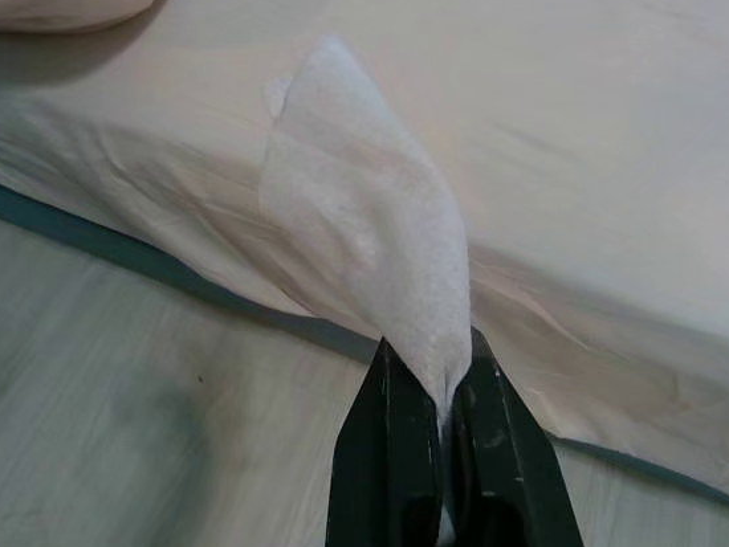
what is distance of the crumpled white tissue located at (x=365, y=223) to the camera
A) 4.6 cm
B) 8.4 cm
B) 8.4 cm
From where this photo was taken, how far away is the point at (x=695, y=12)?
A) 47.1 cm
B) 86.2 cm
A) 47.1 cm
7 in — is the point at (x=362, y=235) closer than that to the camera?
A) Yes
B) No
A) Yes
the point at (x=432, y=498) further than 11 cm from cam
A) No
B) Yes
A) No
